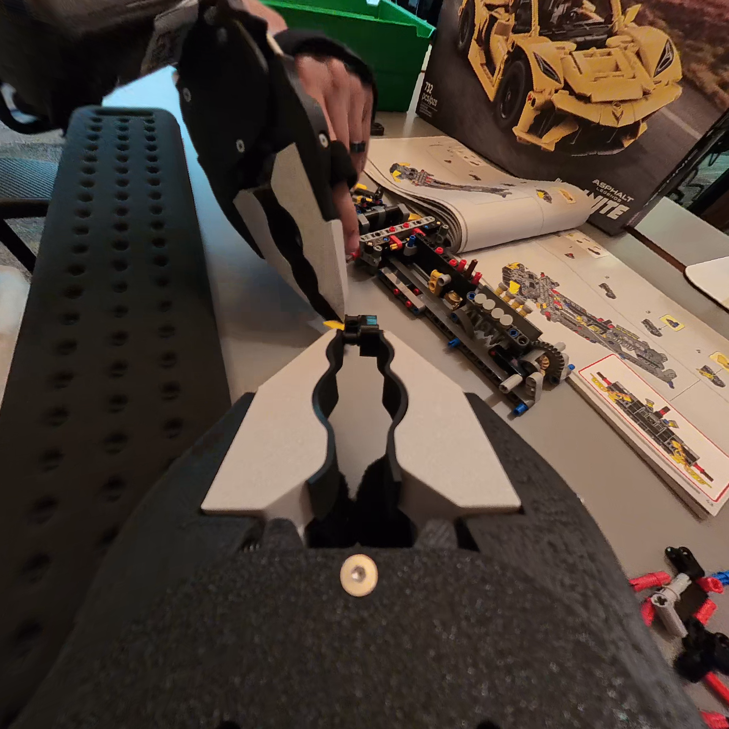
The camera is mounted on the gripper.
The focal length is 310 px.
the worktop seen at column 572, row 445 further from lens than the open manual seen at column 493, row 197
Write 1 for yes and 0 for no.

0

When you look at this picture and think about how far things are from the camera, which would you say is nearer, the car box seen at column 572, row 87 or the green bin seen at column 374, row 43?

the car box

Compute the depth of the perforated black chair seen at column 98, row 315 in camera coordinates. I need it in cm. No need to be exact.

18 centimeters

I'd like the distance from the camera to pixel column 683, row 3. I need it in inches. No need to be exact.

11 inches

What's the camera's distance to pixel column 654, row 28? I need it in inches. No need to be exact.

11 inches

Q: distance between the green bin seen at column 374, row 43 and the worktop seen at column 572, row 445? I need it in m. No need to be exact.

0.57 meters

